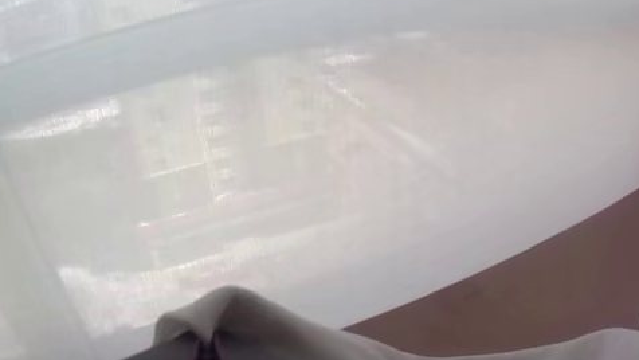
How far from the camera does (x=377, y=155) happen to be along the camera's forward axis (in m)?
0.556

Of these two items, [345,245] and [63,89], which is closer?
[63,89]

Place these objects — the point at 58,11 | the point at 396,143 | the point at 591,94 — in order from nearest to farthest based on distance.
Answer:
the point at 58,11, the point at 396,143, the point at 591,94

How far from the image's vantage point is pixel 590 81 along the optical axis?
2.190 ft

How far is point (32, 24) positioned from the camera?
0.336 meters

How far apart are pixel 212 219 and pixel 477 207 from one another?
1.298 ft

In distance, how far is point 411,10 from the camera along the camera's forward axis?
48.8 cm

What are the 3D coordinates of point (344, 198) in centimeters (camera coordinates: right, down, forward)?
(3.0, 2.1, 56.4)

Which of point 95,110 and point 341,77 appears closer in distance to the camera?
point 95,110

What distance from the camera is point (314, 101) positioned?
49.2 centimetres

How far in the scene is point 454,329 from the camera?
32.6cm

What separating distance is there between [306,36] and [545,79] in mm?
389

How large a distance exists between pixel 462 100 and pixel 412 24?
128 mm

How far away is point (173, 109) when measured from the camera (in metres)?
0.432

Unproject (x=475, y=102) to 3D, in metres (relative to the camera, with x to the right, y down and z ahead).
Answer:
(0.210, -0.102, 0.584)

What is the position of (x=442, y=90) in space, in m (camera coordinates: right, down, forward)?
(0.155, -0.110, 0.554)

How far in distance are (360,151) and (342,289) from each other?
0.676 ft

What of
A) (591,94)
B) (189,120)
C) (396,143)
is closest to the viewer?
(189,120)

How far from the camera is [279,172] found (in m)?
0.513

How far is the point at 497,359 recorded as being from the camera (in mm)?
277

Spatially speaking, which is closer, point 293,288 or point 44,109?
point 44,109

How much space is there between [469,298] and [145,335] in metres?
0.406

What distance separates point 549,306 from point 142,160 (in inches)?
15.85
